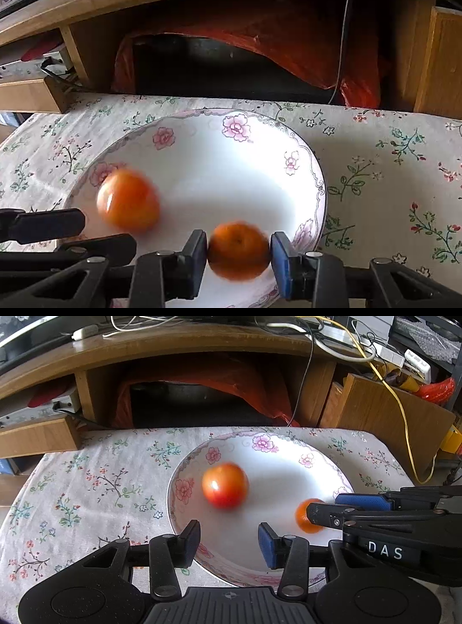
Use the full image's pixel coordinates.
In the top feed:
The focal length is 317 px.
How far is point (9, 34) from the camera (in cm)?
31.1
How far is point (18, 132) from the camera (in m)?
0.36
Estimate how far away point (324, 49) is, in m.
0.37
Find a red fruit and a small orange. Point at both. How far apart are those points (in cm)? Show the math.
Red fruit: at (129, 206), depth ~ 19.3 cm
Small orange: at (239, 251), depth ~ 13.4 cm
Offset in the image plane ~ 7.1 cm
Depth offset = 19.3 - 13.4 = 5.9 cm
Total distance = sqrt(offset in the image plane**2 + depth offset**2) = sqrt(7.1**2 + 5.9**2) = 9.2 cm
